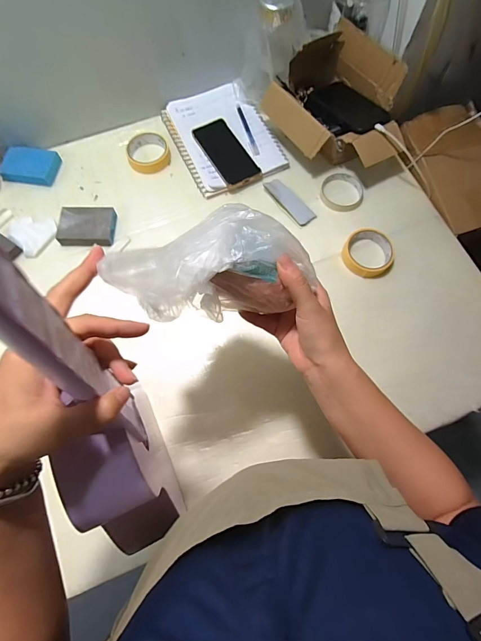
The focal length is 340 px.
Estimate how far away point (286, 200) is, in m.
0.662
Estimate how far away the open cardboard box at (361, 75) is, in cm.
65.0
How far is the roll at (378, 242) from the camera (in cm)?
61.3
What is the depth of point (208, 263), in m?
0.261
